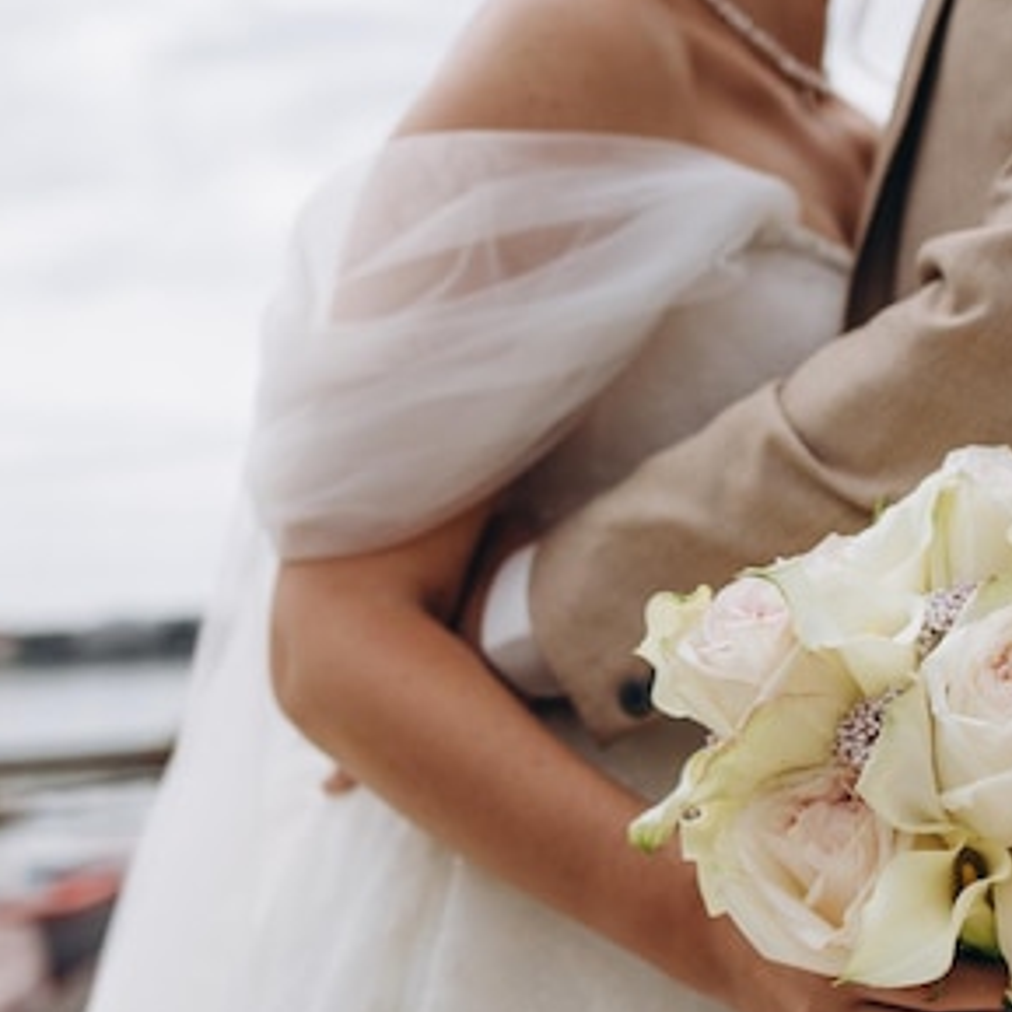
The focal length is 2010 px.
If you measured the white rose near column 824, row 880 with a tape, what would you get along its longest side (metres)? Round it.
Around 0.10 m, longest side.
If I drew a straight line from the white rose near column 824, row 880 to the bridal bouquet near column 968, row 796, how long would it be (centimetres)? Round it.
About 6 cm.
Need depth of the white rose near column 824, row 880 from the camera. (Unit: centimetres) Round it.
It's roughly 66 cm from the lens.
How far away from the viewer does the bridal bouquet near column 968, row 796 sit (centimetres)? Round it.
It's about 63 cm away.
